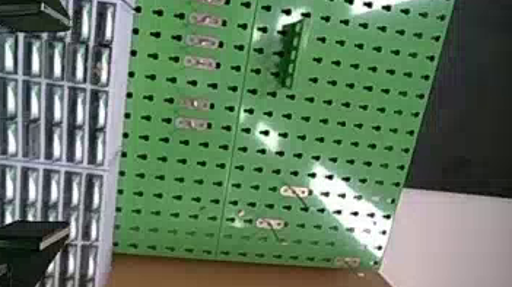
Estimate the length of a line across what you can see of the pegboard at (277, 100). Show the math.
Physical size ≈ 75.5 cm
Edge pixels: (130, 89), (421, 111)
Size in the image = √((421 − 130)² + (111 − 89)²) = 292 px
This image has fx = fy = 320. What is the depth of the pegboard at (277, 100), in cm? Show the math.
Distance from the camera = focal length × physical size / size in the image = 320 × 75.5 / 292 = 82.7 cm
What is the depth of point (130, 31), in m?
0.71
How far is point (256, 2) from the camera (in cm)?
73.7
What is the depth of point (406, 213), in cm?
99.3
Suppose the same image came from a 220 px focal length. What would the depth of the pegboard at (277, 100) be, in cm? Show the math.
Distance from the camera = focal length × physical size / size in the image = 220 × 75.5 / 292 = 56.9 cm
